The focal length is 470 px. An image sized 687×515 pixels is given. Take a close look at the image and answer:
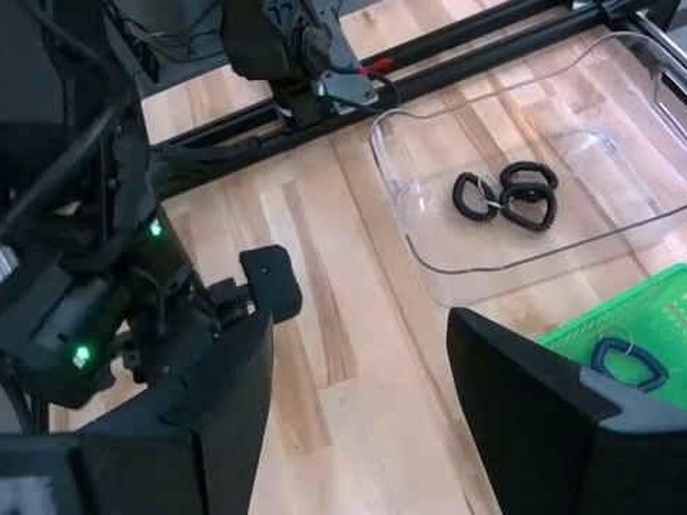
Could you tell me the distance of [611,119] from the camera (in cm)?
49.7

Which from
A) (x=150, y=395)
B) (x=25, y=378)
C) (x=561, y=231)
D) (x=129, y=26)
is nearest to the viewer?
(x=150, y=395)

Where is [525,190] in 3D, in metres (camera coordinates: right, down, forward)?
(0.179, -0.066, 0.464)

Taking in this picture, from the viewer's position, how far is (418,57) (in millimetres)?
576

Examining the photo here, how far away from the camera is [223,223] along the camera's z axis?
0.53 m

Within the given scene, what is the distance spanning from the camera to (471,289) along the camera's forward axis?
0.44 m

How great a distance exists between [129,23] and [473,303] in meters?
1.56

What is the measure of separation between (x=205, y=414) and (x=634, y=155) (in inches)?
20.90

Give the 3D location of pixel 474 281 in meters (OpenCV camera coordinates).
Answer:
(0.123, 0.022, 0.446)

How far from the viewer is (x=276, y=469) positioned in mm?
404

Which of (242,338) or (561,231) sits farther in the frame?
(561,231)

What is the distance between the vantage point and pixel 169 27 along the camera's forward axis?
1.63 metres

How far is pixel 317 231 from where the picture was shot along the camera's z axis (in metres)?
0.50

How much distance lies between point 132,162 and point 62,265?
0.06 metres

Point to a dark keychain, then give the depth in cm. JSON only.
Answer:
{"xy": [626, 356], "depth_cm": 39.2}

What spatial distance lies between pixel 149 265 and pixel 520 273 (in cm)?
32.8

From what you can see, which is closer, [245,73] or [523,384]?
[523,384]

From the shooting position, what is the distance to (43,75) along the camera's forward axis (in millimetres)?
213
